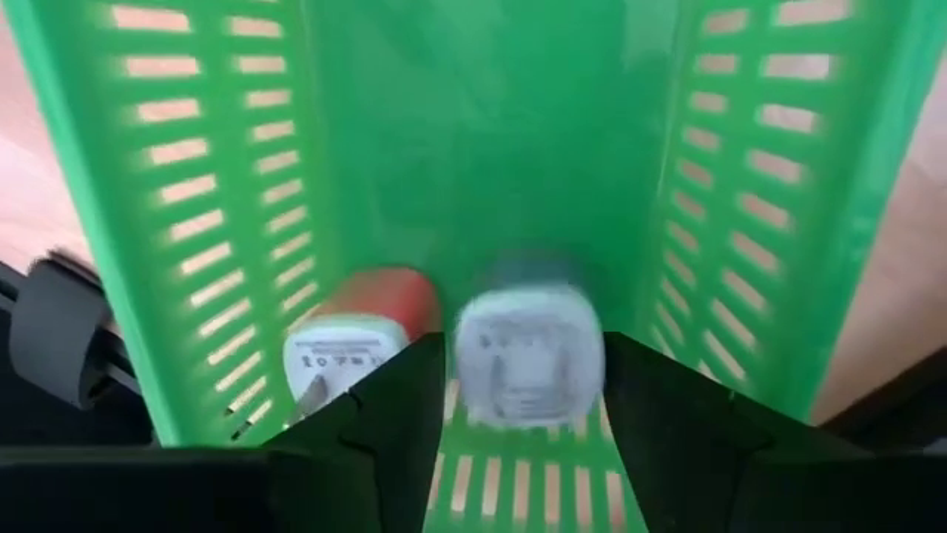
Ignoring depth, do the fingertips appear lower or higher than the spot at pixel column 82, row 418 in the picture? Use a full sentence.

In the picture, the fingertips appear higher than the spot at pixel column 82, row 418.

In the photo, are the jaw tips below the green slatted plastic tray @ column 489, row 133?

Yes.

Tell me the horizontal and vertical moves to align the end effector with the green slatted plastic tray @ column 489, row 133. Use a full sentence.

The in-plane displacement between the gripper axis and the green slatted plastic tray amounts to 0.7cm to the left and 4.5cm up.

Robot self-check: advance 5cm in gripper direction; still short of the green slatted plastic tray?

no

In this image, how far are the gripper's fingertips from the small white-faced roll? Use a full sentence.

Measured at the fingertips, my distance to the small white-faced roll is 0.5cm.

